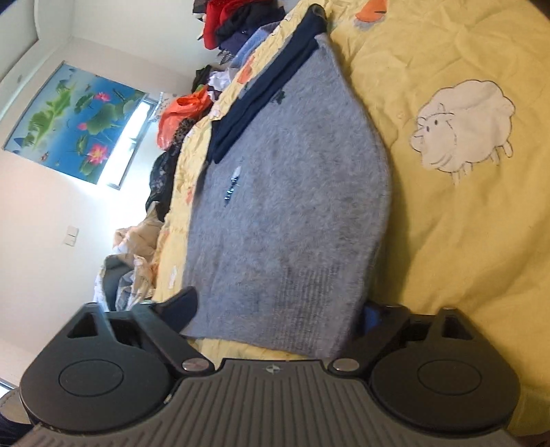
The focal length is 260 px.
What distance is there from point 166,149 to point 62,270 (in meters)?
1.525

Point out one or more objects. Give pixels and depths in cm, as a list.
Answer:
- bedspread (446, 240): 10.5 cm
- orange bag (182, 113): 112.6 cm

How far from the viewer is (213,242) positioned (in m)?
0.376

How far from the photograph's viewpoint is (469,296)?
0.281 feet

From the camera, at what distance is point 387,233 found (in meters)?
0.138

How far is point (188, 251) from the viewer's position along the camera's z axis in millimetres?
477

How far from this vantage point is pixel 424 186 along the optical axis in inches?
4.89

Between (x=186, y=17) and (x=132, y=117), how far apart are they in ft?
4.012

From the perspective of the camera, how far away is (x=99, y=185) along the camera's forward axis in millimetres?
1992

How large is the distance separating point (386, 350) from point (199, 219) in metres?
0.454

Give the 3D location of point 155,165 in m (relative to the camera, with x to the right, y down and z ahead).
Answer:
(-0.665, -0.368, 1.326)

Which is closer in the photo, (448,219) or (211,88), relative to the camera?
(448,219)

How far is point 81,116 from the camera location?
1905 millimetres

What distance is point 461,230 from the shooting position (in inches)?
3.87

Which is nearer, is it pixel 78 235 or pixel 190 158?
pixel 190 158

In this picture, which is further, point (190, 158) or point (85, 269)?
point (85, 269)

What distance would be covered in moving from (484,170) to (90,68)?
343.9cm

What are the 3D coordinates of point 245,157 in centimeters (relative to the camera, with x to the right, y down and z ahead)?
(-3.9, -10.9, 37.3)
